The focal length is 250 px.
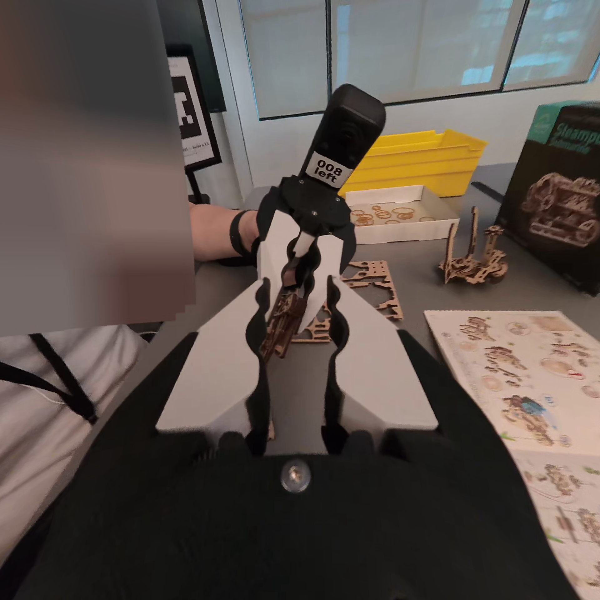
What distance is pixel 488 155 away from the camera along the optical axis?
8.224ft

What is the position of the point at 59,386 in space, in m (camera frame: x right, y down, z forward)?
(-0.252, 0.090, 0.264)

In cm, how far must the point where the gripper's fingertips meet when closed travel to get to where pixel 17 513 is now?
35.5

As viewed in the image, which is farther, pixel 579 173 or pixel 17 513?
pixel 579 173

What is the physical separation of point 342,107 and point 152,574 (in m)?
0.24

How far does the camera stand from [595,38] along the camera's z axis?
6.735 feet

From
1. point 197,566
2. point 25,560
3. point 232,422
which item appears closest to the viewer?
point 197,566

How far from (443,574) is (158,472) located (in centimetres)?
5.5

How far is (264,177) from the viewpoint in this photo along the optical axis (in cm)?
274.7

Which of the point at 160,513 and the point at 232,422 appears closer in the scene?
the point at 160,513

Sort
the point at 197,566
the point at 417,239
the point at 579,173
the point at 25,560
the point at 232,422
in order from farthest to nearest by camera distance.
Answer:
1. the point at 417,239
2. the point at 579,173
3. the point at 25,560
4. the point at 232,422
5. the point at 197,566

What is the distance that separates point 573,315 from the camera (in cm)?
27.5

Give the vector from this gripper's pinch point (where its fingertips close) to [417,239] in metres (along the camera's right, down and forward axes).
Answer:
(0.203, -0.090, 0.278)

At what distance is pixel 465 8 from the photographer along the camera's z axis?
6.528ft

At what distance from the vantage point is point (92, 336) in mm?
316

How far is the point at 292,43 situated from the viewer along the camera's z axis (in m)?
2.16

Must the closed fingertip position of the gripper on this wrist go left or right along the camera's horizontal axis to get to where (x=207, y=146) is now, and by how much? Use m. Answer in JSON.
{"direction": "left", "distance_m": 0.323}

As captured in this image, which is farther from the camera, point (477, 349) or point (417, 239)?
point (417, 239)

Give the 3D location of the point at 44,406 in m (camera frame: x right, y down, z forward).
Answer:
(-0.252, 0.104, 0.248)

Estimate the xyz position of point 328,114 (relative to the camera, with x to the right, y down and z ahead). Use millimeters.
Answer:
(22, -140, 189)

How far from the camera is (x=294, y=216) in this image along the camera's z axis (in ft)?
0.74

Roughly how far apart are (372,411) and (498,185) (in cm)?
73.5

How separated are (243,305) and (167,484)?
67 mm

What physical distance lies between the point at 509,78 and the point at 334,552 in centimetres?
349.8

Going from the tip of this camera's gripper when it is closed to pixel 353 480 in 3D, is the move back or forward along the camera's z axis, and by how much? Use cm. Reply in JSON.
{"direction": "back", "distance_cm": 10.4}

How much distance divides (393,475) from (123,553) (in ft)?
0.16

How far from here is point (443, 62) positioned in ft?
7.17
